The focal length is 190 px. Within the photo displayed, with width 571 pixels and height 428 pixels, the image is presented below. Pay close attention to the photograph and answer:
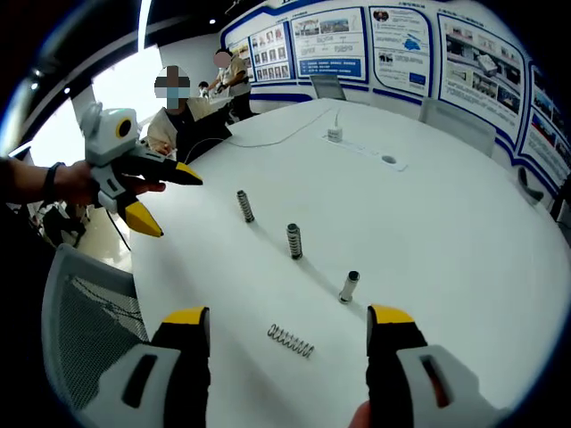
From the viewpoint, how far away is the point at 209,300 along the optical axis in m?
0.214

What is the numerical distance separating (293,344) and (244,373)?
6.4 cm

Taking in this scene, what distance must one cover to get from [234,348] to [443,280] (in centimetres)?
28.2

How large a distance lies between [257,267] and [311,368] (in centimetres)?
14.7

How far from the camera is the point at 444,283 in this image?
0.181 m

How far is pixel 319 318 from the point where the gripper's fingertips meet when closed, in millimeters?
83

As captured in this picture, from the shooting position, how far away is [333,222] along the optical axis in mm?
284

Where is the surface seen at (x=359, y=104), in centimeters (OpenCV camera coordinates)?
(40.2, -66.1, 86.7)

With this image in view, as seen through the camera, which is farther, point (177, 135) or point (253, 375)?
point (177, 135)

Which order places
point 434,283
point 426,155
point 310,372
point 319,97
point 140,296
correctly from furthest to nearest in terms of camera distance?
1. point 319,97
2. point 426,155
3. point 140,296
4. point 434,283
5. point 310,372

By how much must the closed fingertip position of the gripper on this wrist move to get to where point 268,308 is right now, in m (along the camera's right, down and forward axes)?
(-0.029, 0.041, 0.077)

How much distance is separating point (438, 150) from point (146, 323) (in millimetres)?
850

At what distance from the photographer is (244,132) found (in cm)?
64.4

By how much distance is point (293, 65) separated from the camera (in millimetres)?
2107

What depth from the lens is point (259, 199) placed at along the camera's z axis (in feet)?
1.130

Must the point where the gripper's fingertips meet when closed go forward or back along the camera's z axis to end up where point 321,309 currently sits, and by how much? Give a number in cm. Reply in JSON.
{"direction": "forward", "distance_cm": 6.9}

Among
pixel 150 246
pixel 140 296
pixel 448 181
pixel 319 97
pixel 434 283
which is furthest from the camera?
pixel 319 97

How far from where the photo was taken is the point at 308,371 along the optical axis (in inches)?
5.73

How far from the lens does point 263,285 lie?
8.80 inches

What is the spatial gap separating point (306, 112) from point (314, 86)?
3.690 feet

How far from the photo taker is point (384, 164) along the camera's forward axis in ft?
1.279

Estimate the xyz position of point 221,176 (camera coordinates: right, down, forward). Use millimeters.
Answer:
(-163, -106, 424)

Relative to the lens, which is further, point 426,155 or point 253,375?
point 426,155

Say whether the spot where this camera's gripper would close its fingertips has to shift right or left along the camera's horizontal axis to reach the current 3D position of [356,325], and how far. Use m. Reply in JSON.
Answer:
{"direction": "right", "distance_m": 0.070}

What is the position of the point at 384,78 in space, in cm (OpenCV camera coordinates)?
(102.9, -155.1, 140.0)

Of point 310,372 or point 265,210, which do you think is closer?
point 310,372

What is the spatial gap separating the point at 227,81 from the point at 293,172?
2.321m
